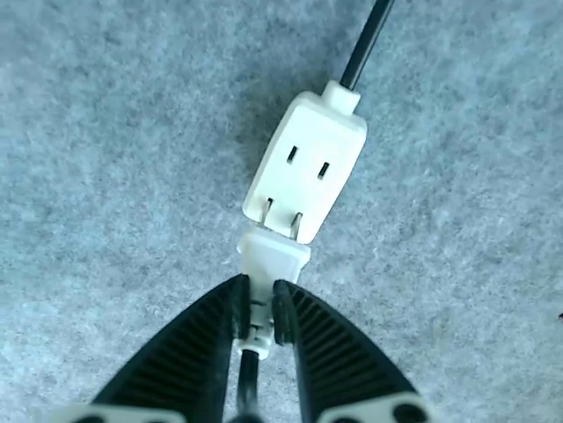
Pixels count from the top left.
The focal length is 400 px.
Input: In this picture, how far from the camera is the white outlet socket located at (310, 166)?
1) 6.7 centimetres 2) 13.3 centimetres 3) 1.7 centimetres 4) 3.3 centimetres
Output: 2
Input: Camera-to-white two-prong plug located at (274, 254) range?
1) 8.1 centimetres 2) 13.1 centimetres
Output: 2
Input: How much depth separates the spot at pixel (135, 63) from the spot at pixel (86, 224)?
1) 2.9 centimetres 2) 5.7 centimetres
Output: 1
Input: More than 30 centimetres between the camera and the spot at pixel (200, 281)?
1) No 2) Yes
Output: 1
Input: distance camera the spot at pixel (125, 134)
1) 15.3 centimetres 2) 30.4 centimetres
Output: 1
